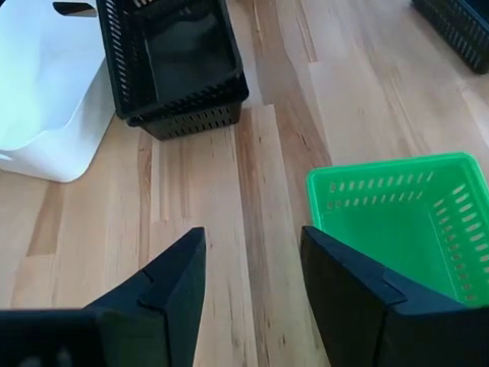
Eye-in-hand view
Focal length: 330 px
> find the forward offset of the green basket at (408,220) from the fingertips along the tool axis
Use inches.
5.9 in
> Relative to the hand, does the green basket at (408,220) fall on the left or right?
right
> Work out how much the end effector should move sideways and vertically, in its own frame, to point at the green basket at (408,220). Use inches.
5.6 in to the right; 2.7 in down
